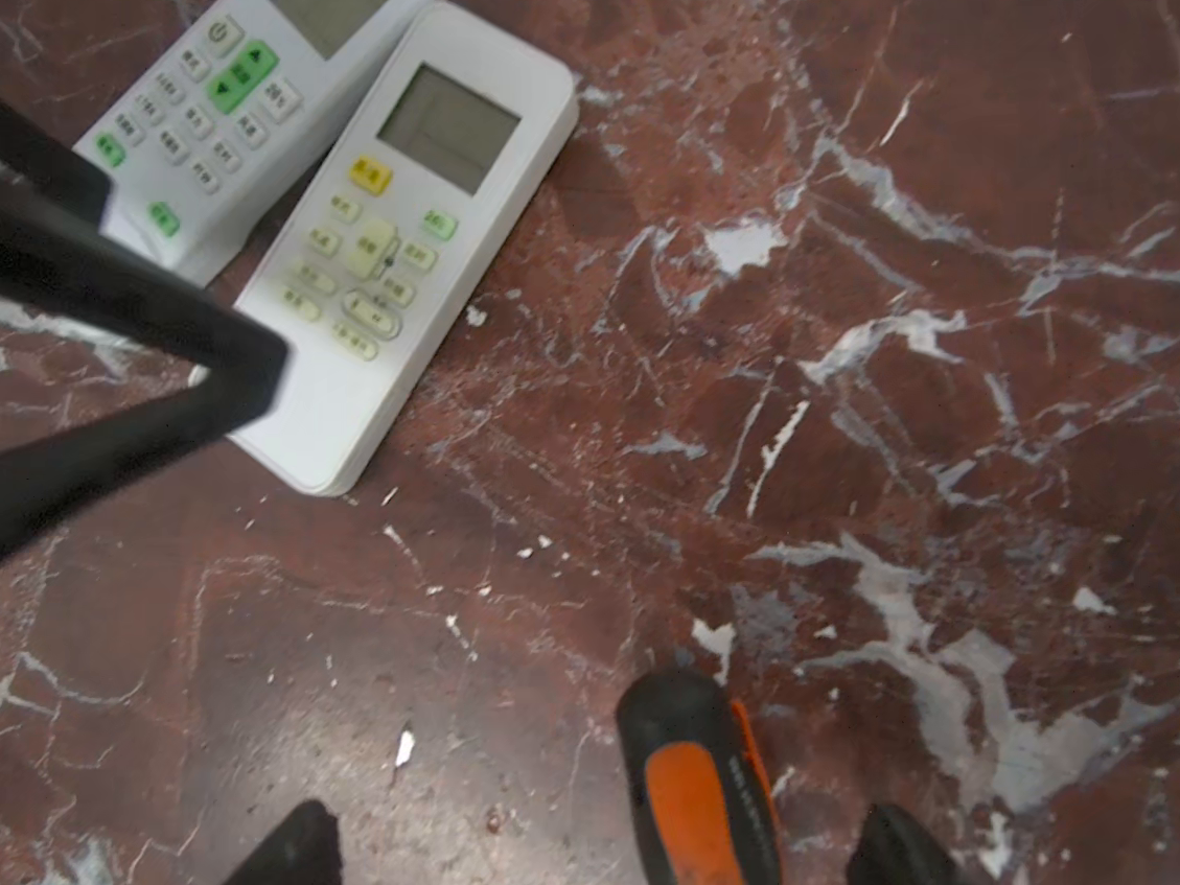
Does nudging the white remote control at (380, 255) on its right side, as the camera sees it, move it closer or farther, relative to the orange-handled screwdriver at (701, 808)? farther
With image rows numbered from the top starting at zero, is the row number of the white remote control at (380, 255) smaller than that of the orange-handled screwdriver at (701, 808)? yes
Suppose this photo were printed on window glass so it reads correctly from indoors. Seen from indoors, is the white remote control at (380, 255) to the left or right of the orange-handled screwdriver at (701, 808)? left
